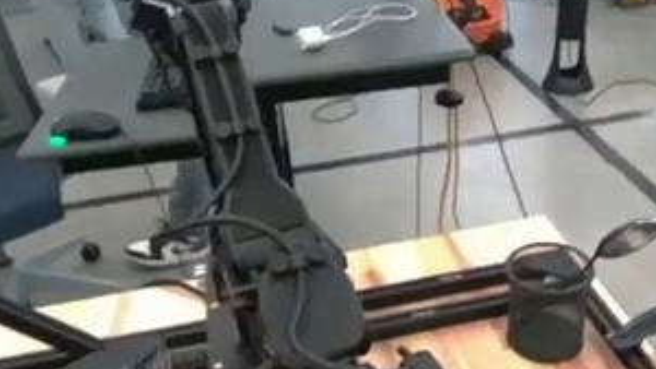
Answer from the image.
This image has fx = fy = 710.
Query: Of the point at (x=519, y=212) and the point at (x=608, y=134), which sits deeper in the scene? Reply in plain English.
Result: the point at (x=608, y=134)
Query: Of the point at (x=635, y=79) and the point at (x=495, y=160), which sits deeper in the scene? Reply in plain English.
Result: the point at (x=635, y=79)
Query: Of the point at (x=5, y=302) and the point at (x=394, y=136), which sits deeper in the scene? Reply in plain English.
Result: the point at (x=394, y=136)
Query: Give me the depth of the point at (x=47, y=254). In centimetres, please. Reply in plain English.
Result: 254 cm.
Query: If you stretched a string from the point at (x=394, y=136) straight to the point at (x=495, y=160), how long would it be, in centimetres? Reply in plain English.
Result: Just about 47 cm.
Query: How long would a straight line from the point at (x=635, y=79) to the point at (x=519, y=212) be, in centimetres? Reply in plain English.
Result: Best guess: 134 cm.
